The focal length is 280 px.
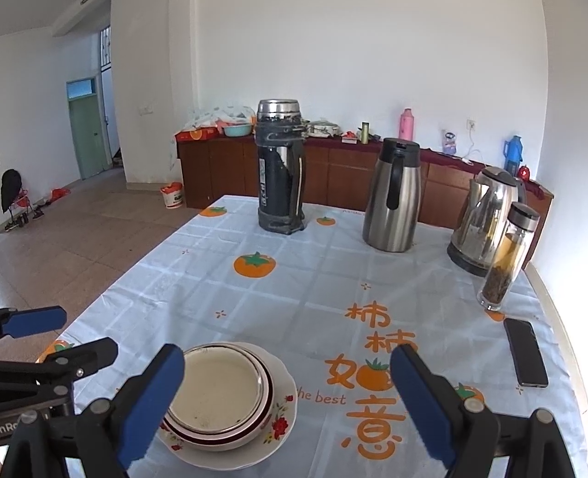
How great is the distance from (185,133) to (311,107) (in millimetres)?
1263

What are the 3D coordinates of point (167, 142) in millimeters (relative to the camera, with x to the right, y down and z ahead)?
(-1589, -1270, 3212)

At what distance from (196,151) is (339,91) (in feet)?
4.96

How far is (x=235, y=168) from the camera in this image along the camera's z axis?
2634mm

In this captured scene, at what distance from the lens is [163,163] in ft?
11.12

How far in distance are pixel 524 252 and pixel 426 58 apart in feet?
7.85

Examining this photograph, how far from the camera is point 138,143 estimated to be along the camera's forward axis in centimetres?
337.6

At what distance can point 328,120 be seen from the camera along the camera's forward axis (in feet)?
8.35

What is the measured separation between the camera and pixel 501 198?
0.51 metres

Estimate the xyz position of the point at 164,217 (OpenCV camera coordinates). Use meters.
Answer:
(-1.407, -0.257, 2.842)

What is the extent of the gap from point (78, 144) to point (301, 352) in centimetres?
651.1

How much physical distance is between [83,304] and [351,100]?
283.6 cm

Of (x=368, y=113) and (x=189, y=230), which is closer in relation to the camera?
(x=189, y=230)

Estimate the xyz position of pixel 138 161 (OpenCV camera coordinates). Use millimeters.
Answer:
(-2218, -1175, 3527)

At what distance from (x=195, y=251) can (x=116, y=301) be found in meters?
0.23

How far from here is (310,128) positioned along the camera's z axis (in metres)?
2.37

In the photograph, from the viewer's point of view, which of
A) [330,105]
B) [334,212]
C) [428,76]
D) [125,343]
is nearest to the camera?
[125,343]

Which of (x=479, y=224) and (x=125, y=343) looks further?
(x=479, y=224)

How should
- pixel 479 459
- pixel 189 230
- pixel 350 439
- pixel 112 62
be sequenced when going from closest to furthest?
pixel 479 459, pixel 350 439, pixel 189 230, pixel 112 62

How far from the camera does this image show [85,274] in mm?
1927

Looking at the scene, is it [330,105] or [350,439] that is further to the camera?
[330,105]

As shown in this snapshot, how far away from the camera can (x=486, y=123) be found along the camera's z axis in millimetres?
1991

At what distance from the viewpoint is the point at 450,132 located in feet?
7.11
